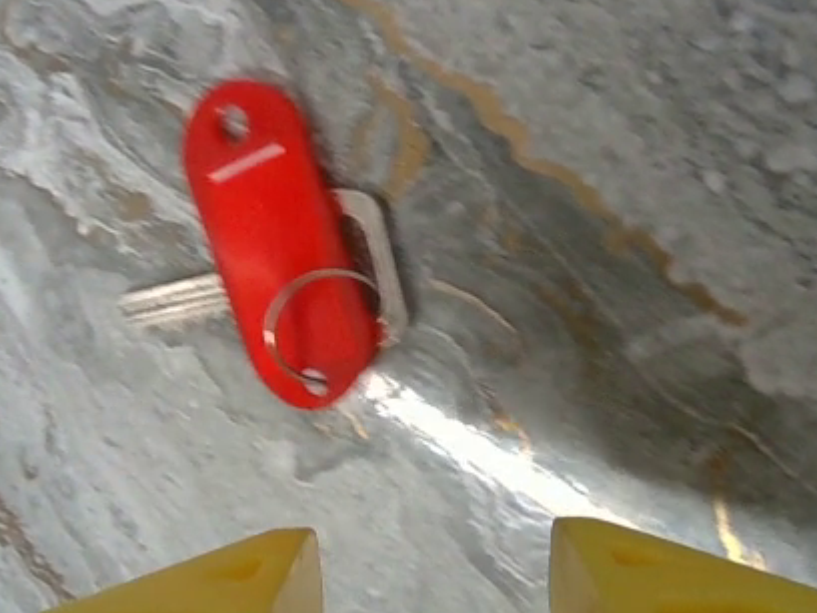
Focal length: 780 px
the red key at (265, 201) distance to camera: 11.3 cm
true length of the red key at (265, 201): 4.8 cm
